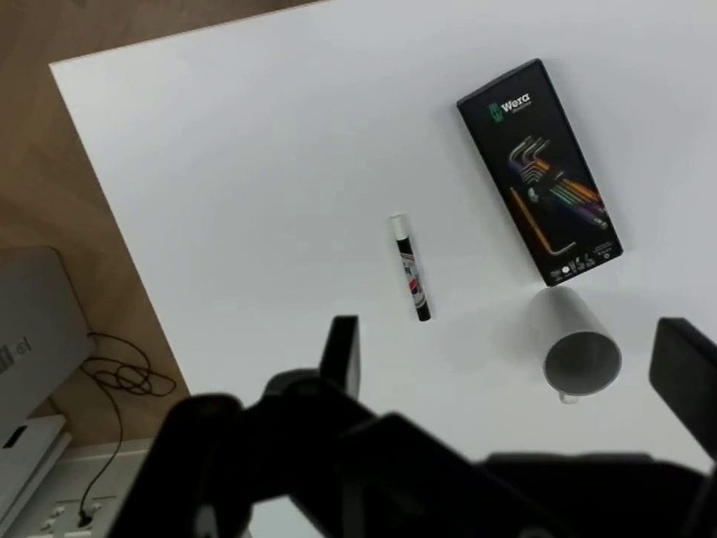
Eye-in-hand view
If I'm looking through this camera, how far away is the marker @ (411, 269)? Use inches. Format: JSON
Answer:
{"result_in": 27.2}
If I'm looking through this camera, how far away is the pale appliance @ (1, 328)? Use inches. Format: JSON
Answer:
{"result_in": 53.9}
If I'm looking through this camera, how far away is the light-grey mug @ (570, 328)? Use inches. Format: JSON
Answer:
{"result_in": 22.1}
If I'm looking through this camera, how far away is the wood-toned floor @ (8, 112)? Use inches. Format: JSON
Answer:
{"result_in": 56.5}
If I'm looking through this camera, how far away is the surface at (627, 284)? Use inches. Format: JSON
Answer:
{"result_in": 26.4}
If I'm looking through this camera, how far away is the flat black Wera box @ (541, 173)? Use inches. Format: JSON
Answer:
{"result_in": 23.4}
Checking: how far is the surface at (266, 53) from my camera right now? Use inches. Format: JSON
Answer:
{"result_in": 24.2}
